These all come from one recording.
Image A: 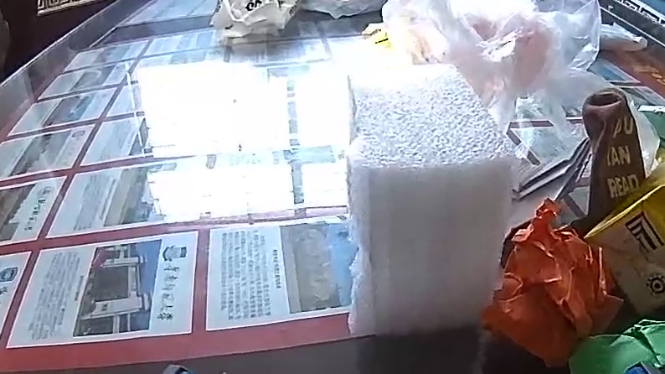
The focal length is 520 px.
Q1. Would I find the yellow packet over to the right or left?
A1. right

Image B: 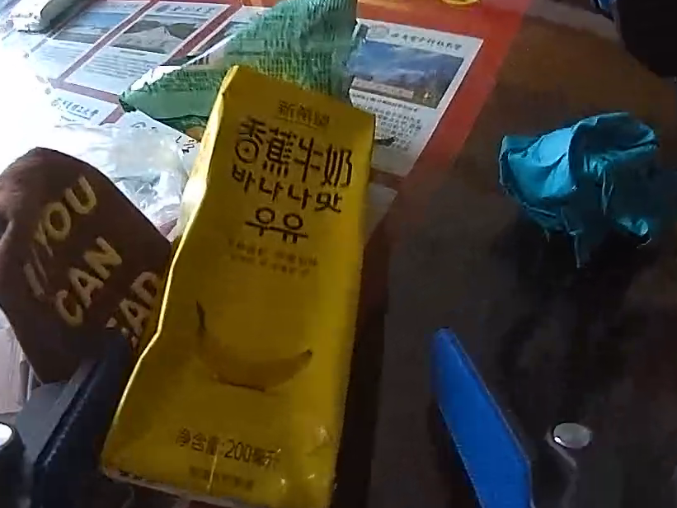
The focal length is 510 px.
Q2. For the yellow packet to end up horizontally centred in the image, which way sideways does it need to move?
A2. right

